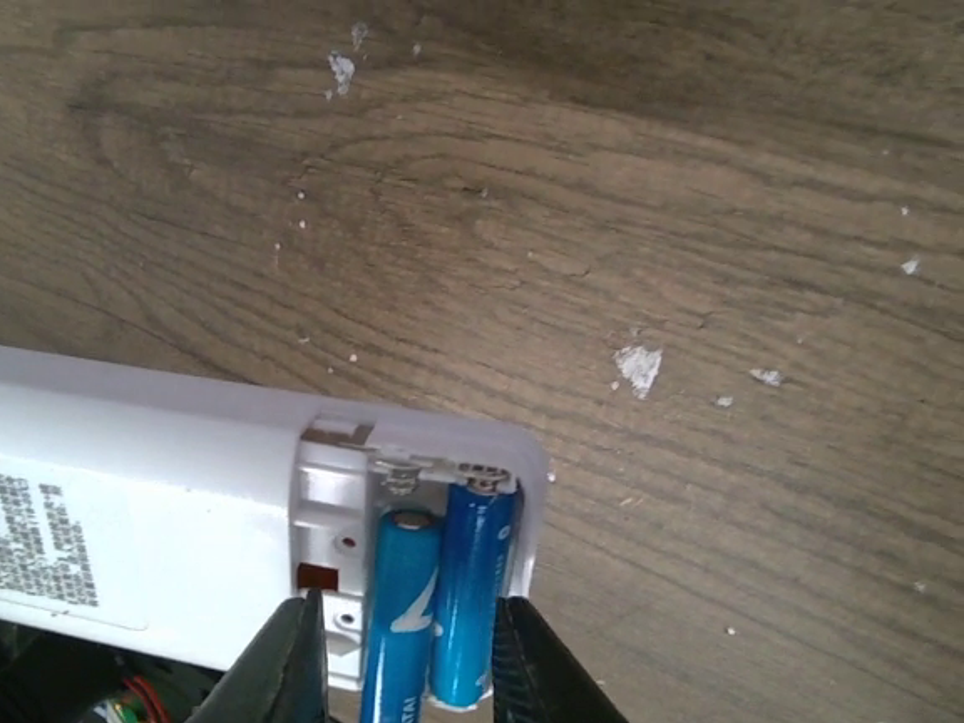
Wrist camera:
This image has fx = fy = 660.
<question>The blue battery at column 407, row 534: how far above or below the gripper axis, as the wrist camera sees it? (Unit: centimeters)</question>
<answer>up: 1.2 cm</answer>
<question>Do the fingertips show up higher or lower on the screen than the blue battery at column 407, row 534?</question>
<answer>lower</answer>
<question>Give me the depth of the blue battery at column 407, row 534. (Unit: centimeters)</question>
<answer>9.8 cm</answer>
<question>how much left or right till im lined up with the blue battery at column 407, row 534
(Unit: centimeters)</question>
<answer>left: 0.4 cm</answer>
